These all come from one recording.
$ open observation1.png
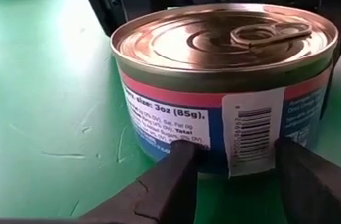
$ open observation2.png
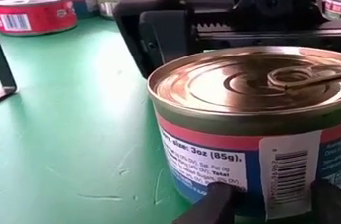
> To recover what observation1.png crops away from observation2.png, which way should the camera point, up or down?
Up
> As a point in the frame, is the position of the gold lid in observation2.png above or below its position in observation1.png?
Below
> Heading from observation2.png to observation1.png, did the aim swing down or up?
Down
